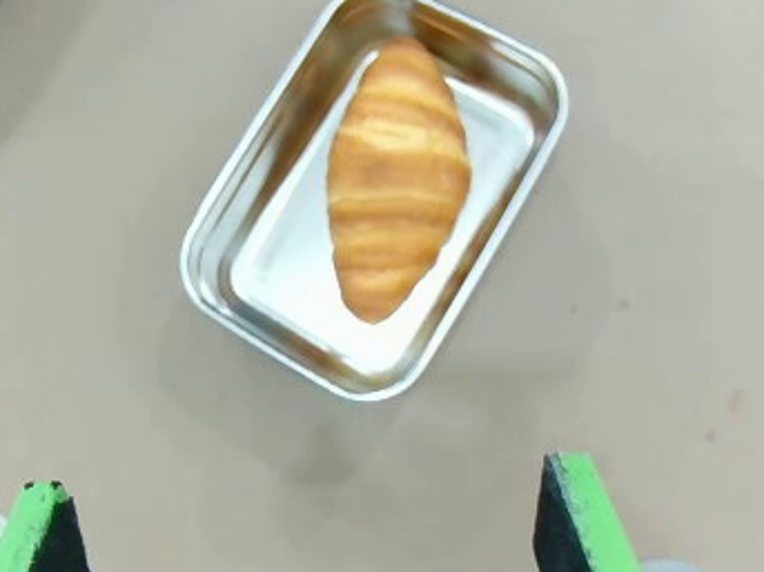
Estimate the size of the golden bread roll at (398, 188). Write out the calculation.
Real size ≈ 13.5 cm
Edges: (398, 41), (398, 308)
Size in the image = 308 - 41 = 267 px
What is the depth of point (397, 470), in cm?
40.7
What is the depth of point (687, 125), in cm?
39.5
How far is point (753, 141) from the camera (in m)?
0.387
